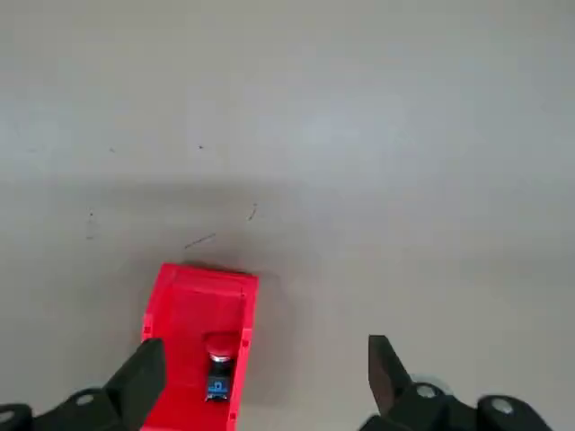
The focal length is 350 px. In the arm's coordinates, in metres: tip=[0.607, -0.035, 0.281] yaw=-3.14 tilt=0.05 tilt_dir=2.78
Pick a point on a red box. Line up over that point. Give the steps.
Red box: at (196, 303)
Going straight down, the gripper lands at: (272, 232)
Error right in the image ≈ -0.096 m
Error up in the image ≈ -0.087 m
Image right, in the arm's axes = (cos(yaw), sin(yaw)) = (cos(-3.14), sin(-3.14)) = (-1.000, -0.002)
Image up, in the arm's axes = (-sin(yaw), cos(yaw)) = (0.002, -1.000)
Move = error right * image right + error up * image up = -0.096 * (-1.000, -0.002) + (-0.087) * (0.002, -1.000) = (0.096, 0.087) m
Target = tip + move = (0.607, -0.035) + (0.096, 0.087) = (0.703, 0.052) m
Distance to move = sqrt(0.096^2 + 0.087^2) = 0.130 m
Lined up before the move (within 0.02 m)? 0.130 >= 0.02, so no
